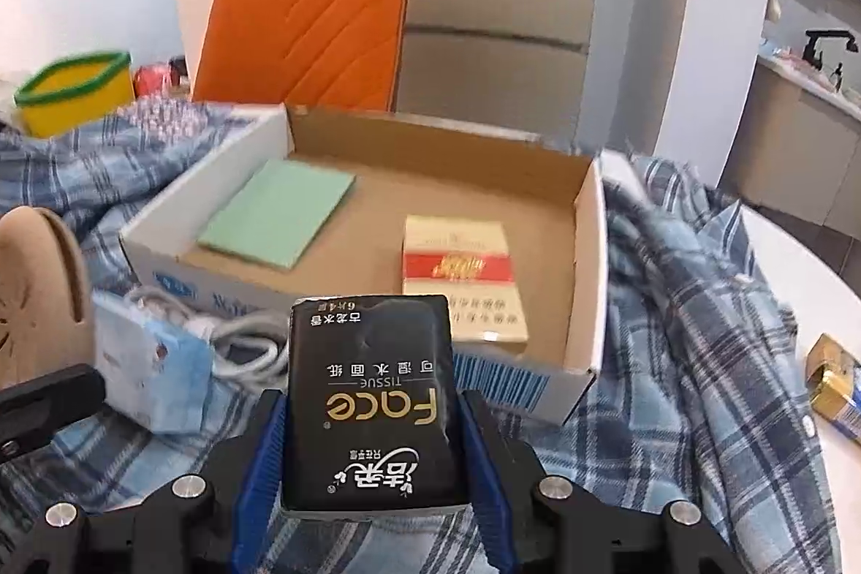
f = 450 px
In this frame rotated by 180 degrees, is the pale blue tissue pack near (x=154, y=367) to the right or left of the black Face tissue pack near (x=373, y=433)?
right
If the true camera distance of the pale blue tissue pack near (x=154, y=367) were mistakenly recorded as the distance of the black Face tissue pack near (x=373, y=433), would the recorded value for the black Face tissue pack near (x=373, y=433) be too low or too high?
too high
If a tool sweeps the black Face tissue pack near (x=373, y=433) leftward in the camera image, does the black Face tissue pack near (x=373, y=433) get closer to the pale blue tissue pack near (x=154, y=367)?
yes
